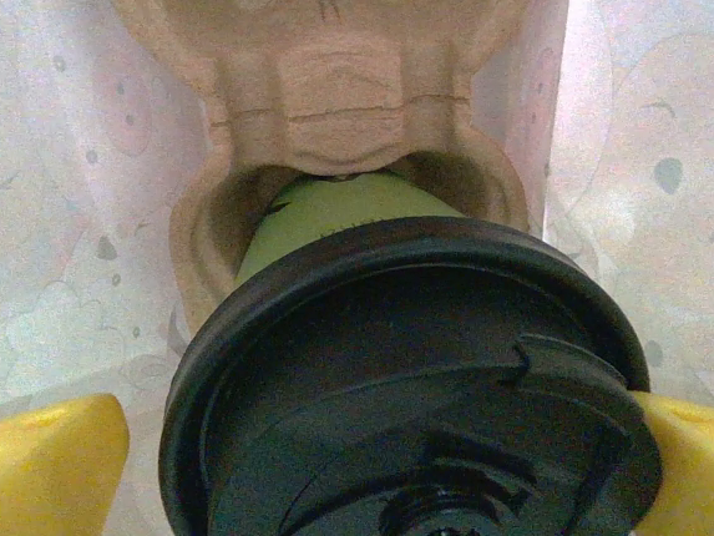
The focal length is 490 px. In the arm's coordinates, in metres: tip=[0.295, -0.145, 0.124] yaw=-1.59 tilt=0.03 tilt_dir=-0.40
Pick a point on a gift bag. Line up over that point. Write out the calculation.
Gift bag: pixel (44, 187)
Going straight down, the gripper lands at: (364, 418)
Error right in the image ≈ -0.115 m
Error up in the image ≈ 0.017 m
Image right, in the arm's axes = (cos(yaw), sin(yaw)) = (cos(-1.59), sin(-1.59)) = (-0.019, -1.000)
Image up, in the arm's axes = (-sin(yaw), cos(yaw)) = (1.000, -0.019)
Move = error right × image right + error up × image up = -0.115 × (-0.019, -1.000) + 0.017 × (1.000, -0.019) = (0.019, 0.115) m
Goal = tip + move = (0.295, -0.145) + (0.019, 0.115) = (0.314, -0.030) m
Distance to move = √(0.019² + 0.115²) = 0.117 m
Lined up before moving (within 0.02 m)? 0.117 ≥ 0.02, so no
